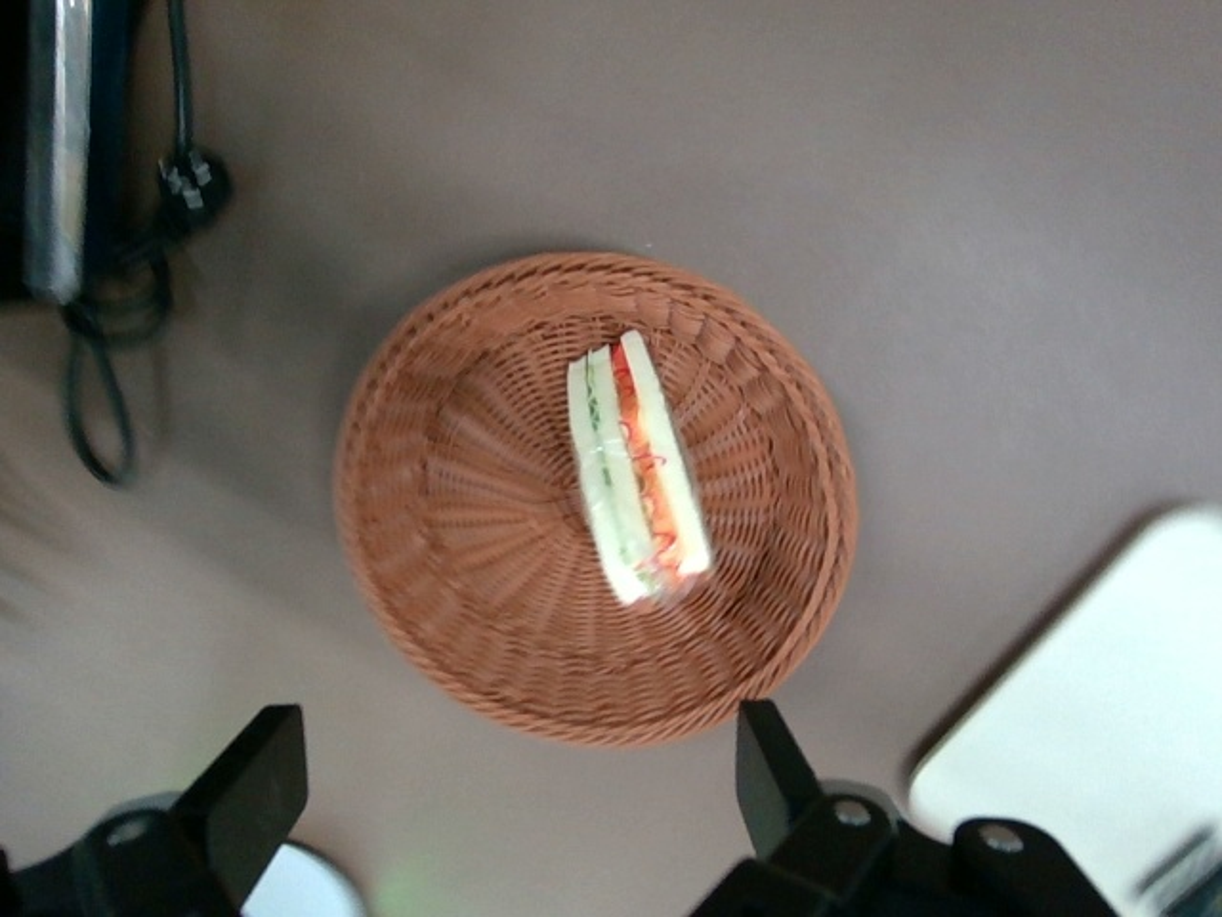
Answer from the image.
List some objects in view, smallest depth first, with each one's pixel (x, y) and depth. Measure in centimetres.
- wrapped sandwich: [642, 509]; 34.9 cm
- black power cable: [195, 186]; 41.8 cm
- brown wicker basket: [464, 535]; 47.3 cm
- white rectangular board: [1104, 736]; 47.8 cm

